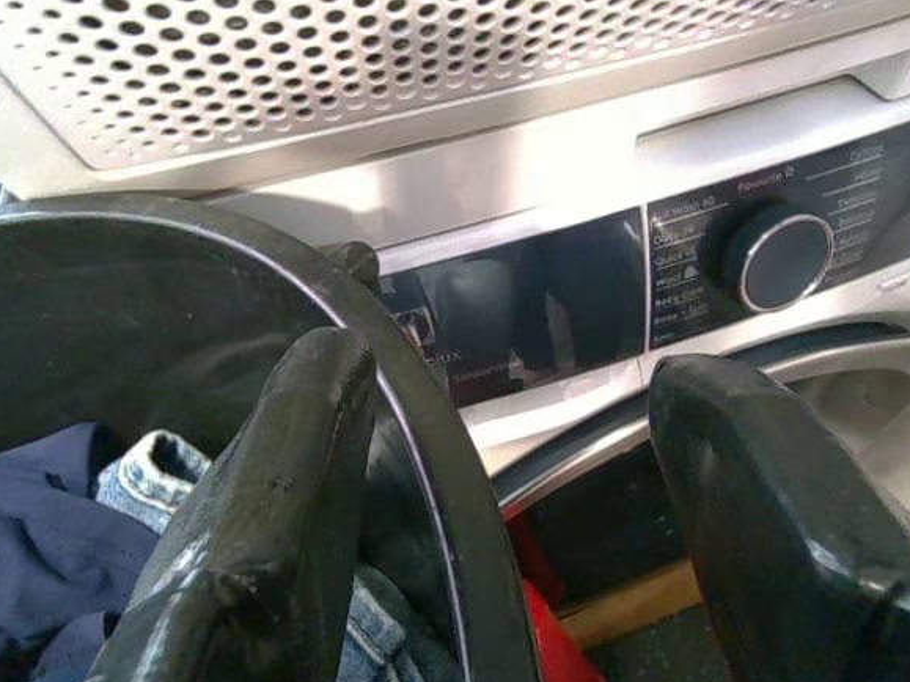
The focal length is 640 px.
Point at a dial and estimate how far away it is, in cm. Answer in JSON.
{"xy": [778, 256], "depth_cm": 28.8}
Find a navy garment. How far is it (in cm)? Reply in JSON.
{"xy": [44, 563], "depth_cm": 21.5}
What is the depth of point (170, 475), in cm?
22.6
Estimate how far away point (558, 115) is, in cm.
22.2
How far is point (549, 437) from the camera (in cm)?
33.6
